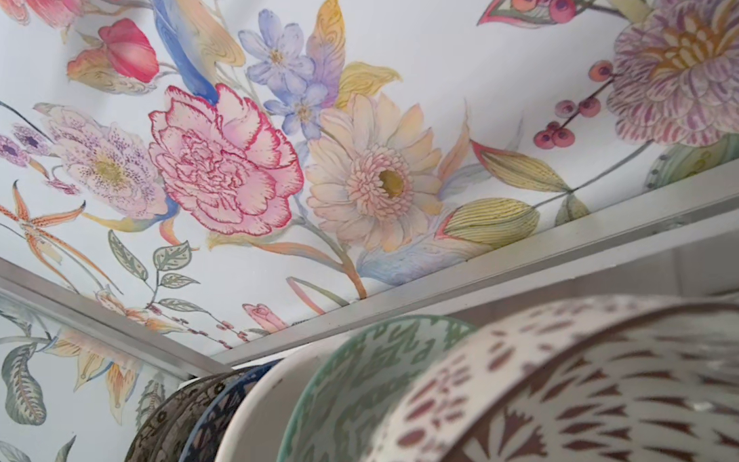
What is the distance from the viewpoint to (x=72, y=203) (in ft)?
1.475

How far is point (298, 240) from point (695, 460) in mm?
326

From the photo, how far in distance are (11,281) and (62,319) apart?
8.0 cm

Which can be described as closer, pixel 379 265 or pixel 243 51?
pixel 243 51

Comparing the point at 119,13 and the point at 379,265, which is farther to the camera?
the point at 379,265

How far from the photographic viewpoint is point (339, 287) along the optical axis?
441mm

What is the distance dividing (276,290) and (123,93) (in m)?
0.226

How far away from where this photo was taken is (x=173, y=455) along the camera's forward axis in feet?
0.610

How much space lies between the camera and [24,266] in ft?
1.911

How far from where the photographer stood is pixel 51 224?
1.590 ft

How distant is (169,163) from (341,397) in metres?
0.294

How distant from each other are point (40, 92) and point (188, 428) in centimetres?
29.2

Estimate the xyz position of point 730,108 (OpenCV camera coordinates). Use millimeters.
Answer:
(174, -54, 239)

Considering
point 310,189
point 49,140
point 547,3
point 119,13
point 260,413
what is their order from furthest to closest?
point 49,140, point 310,189, point 119,13, point 547,3, point 260,413

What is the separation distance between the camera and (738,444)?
0.112 metres

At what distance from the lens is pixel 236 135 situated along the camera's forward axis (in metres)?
0.334

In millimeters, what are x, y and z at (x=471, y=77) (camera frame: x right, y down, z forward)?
(54, -77, 261)

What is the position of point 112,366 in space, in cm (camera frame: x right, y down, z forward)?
(-40.0, 19.6, 66.5)

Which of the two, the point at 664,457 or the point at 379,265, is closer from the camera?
the point at 664,457

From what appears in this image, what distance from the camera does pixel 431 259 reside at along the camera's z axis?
1.222 ft

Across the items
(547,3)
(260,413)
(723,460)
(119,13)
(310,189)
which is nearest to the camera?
(723,460)

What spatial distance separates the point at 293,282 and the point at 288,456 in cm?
33.3

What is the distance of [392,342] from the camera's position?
150 millimetres
